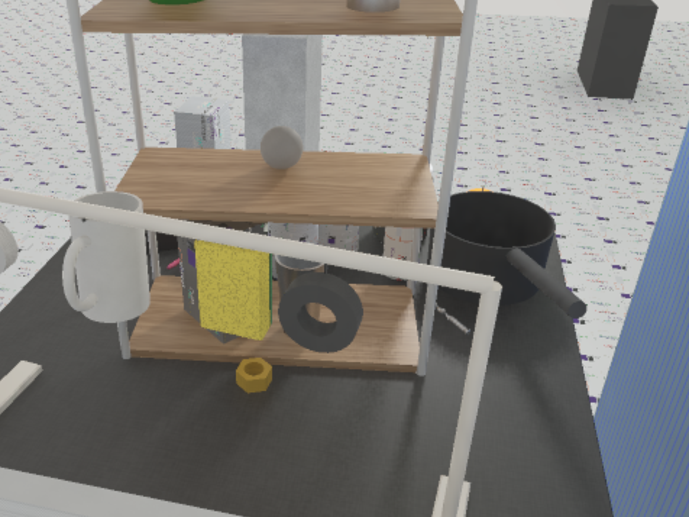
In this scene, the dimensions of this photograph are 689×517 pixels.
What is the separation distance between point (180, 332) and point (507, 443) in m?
0.421

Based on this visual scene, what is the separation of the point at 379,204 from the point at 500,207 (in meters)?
0.376

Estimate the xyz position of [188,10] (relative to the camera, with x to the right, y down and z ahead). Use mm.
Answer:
(-156, -250, 690)

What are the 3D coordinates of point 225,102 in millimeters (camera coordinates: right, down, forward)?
(-190, -250, 1103)

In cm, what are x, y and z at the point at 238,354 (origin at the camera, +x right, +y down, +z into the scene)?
(-13.4, 12.1, 87.6)

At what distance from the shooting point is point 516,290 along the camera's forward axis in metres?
1.006

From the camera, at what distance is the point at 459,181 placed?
280.6 centimetres

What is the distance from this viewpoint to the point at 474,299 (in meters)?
1.014

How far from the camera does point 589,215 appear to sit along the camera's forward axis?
261.2cm

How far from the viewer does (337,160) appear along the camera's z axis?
35.07 inches

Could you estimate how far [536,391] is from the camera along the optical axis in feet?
2.851

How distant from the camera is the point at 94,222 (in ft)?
1.933

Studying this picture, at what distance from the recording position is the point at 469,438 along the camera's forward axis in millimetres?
588

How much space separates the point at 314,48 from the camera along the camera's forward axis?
8.197 feet

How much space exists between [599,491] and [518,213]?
1.527 ft

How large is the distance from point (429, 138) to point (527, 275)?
0.694 ft

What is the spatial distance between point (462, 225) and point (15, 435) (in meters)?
0.714
